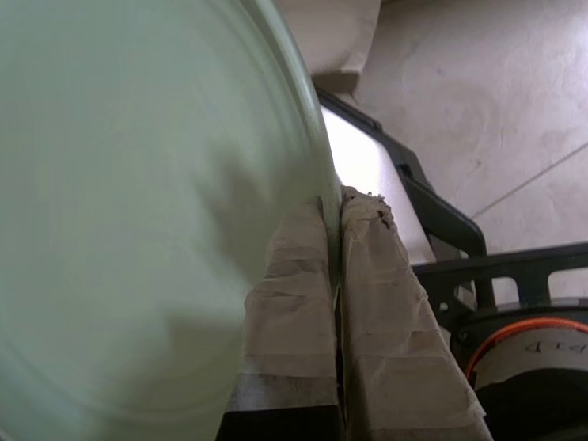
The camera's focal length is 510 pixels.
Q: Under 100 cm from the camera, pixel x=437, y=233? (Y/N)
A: Y
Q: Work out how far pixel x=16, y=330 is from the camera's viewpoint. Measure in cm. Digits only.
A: 21.1
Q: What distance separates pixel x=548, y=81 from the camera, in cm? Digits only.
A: 66.8
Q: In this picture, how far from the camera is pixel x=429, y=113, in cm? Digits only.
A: 72.9
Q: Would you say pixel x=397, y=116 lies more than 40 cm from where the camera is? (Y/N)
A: Y
